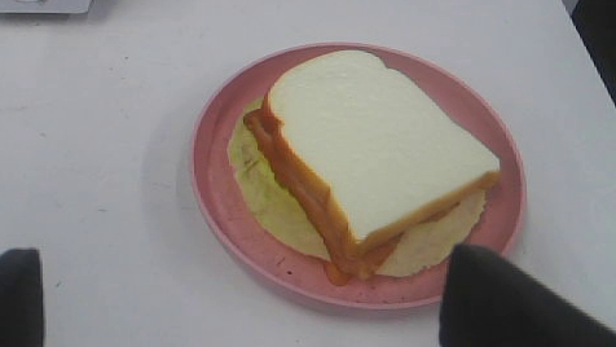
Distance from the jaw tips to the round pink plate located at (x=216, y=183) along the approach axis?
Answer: About 278 millimeters, forward only.
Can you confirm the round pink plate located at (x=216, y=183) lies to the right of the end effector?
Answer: Nope.
